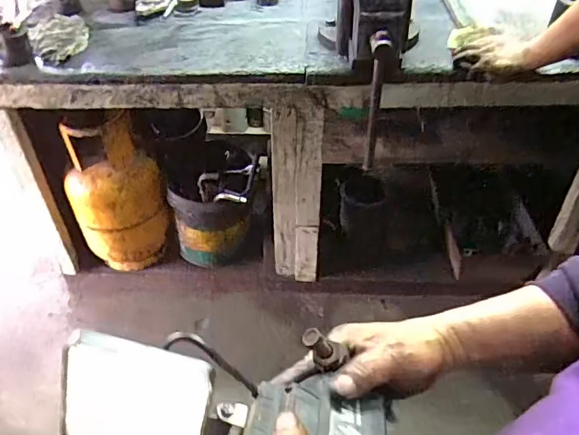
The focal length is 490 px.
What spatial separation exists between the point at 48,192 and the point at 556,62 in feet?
4.533

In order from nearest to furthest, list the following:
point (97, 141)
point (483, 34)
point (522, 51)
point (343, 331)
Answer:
point (343, 331), point (522, 51), point (483, 34), point (97, 141)

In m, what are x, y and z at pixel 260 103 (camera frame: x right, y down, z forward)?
(-0.075, -0.288, 1.208)

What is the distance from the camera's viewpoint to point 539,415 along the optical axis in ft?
1.131

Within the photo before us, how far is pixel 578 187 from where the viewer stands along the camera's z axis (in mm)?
1382

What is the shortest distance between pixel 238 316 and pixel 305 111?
31.81 inches

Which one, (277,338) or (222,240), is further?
(277,338)

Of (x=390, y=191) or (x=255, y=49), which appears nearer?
(x=255, y=49)

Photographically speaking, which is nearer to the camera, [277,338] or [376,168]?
[376,168]

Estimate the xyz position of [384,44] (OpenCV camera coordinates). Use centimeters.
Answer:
(18.9, -34.9, 97.8)

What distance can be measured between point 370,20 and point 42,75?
0.828 m

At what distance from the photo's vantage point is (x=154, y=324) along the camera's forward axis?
1692mm

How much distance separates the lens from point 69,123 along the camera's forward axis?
1.319 metres

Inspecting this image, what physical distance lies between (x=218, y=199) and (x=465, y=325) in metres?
1.058

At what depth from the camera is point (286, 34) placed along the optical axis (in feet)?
4.319

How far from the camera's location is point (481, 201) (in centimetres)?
160.5

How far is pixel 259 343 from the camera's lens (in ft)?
5.629

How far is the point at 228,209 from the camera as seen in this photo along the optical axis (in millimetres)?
1469

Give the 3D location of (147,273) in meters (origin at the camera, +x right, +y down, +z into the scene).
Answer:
(-0.491, 0.188, 1.677)

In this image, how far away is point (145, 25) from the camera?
4.536 feet

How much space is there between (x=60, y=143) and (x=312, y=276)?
2.914ft

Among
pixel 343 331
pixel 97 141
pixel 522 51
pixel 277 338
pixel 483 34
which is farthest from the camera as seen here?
pixel 277 338

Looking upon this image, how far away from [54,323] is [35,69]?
842 millimetres
